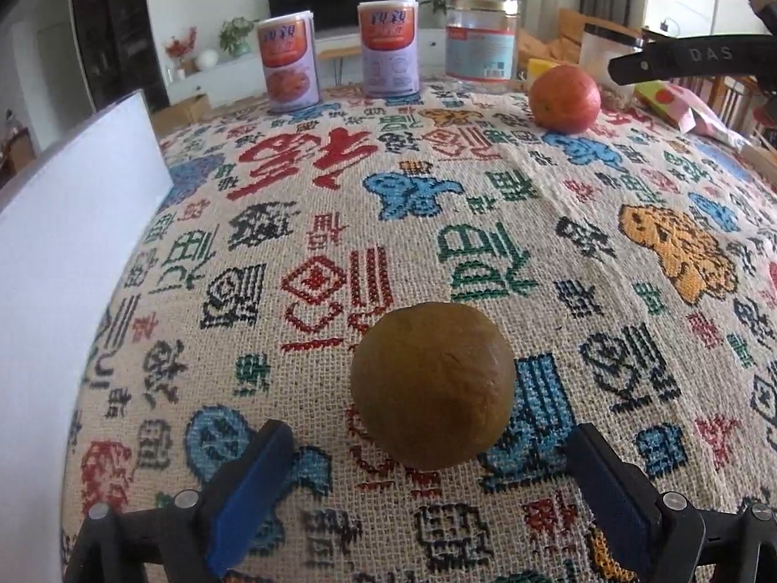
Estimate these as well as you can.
Query: With the origin at the brown-green round fruit at <432, 385> and x increasing to the right in the image, is the red-orange fruit at <566, 99>'s x coordinate negative or positive?
Result: positive
Query: Turn this photo 90° to the right: does the red-orange fruit at <566, 99> end up below or above the brown-green round fruit at <432, 385>?
Result: below
Query: A rope from the camera is just long enough to reach the red-orange fruit at <566, 99>. Would it reach the brown-green round fruit at <432, 385> too?
Result: yes
